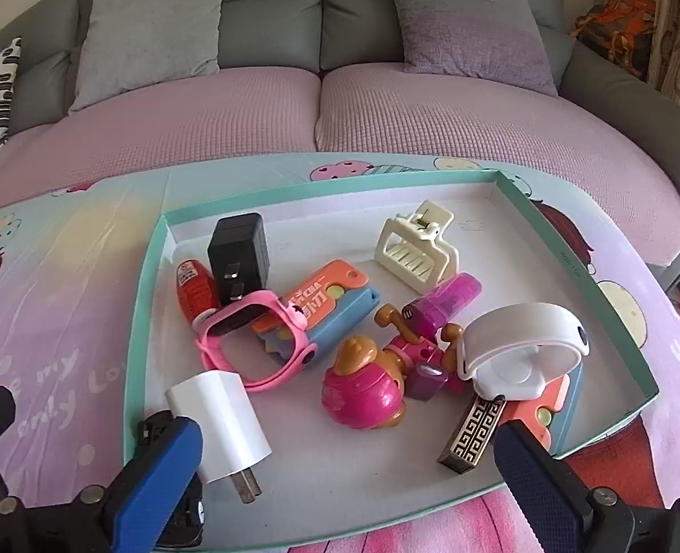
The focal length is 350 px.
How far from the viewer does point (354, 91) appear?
22.66 inches

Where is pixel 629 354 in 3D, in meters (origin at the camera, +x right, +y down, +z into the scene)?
(0.185, 0.043, 0.165)

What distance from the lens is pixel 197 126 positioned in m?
0.448

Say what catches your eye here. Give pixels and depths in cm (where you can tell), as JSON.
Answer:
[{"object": "gold patterned bar", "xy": [473, 431], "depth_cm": 14.2}, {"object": "white charger", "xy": [219, 422], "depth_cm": 12.2}, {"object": "black adapter", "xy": [239, 251], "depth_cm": 18.1}, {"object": "teal-rimmed tray", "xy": [149, 279], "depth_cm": 20.9}, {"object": "pink watch", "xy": [253, 340], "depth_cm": 20.0}, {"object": "small black toy", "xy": [166, 428]}]

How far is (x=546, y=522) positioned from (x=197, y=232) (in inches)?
10.92

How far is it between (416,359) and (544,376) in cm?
6.7

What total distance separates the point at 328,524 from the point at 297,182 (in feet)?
0.898

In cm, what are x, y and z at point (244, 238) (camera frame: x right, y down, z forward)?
(-5.0, -2.1, 18.1)

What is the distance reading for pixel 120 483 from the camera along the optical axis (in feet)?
0.206

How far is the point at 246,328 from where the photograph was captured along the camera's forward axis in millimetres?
206

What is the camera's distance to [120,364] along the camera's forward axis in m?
0.191

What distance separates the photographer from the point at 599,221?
0.297 m

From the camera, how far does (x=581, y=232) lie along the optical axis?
0.901 ft

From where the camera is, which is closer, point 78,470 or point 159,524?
point 159,524

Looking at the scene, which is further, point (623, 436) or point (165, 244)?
point (165, 244)

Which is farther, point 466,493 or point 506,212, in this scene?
point 506,212

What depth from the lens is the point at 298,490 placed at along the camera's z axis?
0.143m
